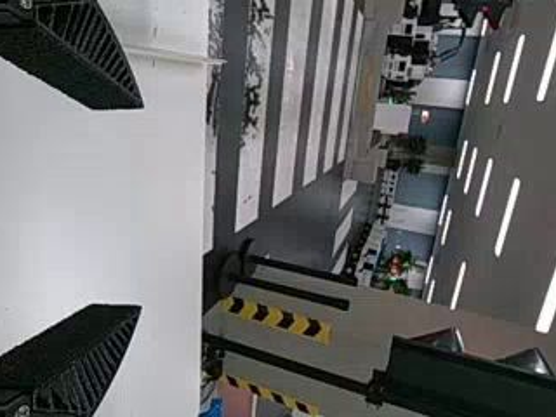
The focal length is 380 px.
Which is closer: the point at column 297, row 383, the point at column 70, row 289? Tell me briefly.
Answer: The point at column 70, row 289 is closer.
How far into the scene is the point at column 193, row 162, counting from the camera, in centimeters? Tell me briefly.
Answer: Looks like 64.5 centimeters.
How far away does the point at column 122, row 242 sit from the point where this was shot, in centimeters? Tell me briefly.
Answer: Estimated at 51.8 centimeters.
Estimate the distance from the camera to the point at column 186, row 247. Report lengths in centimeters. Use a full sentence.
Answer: The camera is 67.6 centimeters from the point at column 186, row 247.
